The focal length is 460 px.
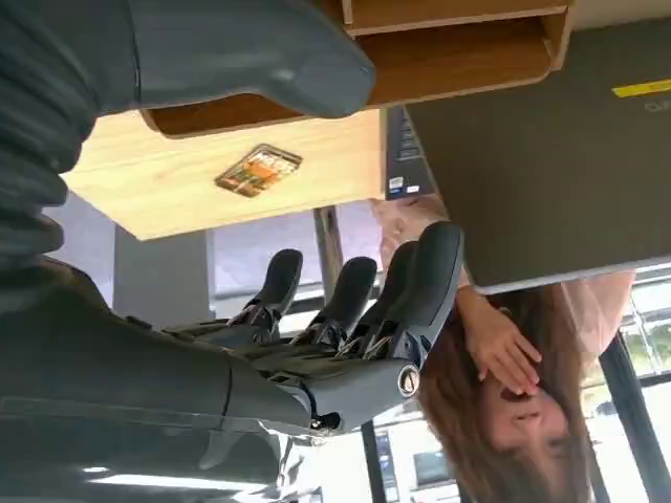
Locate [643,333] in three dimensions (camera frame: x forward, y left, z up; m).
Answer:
(3.350, -2.413, -0.646)

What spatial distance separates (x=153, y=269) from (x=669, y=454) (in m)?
3.737

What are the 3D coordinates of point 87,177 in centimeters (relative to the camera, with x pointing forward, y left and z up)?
(48.9, 25.6, 7.7)

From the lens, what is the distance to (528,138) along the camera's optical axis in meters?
0.277

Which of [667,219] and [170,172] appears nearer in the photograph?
[667,219]

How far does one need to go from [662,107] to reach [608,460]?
373.3 centimetres

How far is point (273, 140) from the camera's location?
47.7cm

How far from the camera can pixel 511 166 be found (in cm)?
26.1

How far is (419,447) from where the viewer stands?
330.0cm

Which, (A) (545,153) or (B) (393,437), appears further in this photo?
(B) (393,437)

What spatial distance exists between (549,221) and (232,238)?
241.8cm

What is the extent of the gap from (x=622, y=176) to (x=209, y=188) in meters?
0.433

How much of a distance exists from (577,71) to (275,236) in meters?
2.356

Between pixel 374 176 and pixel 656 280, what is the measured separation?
391.4cm

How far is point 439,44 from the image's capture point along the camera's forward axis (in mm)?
223

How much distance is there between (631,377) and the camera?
124.67 inches

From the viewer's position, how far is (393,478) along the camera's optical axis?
3225 mm

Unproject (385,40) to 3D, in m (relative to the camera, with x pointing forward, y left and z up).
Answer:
(0.226, -0.025, 0.106)

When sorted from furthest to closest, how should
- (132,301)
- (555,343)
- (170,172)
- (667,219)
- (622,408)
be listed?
(622,408), (132,301), (555,343), (170,172), (667,219)

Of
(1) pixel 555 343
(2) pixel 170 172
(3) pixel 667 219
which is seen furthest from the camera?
(1) pixel 555 343

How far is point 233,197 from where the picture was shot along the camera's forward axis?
572mm

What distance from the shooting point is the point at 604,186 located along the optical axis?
238 millimetres

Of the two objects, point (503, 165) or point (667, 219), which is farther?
point (503, 165)
